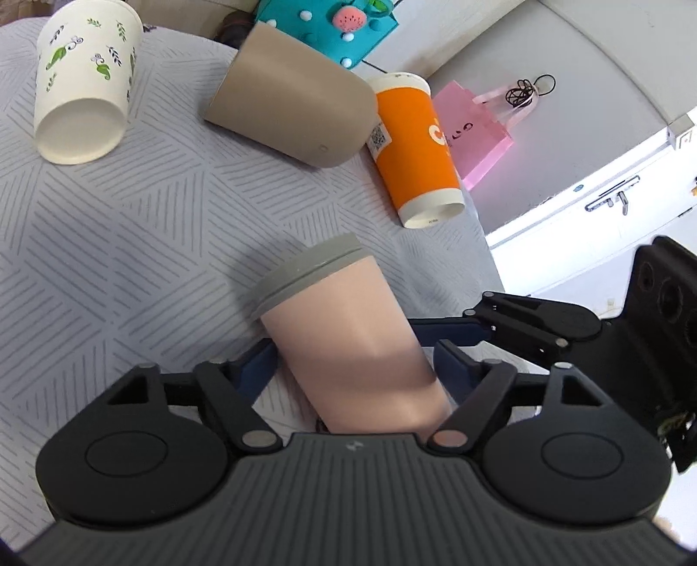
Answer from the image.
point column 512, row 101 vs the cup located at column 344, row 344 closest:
cup located at column 344, row 344
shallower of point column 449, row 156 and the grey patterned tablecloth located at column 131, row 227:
grey patterned tablecloth located at column 131, row 227
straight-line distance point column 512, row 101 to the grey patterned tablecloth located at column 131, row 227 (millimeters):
985
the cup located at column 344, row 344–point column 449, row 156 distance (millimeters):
208
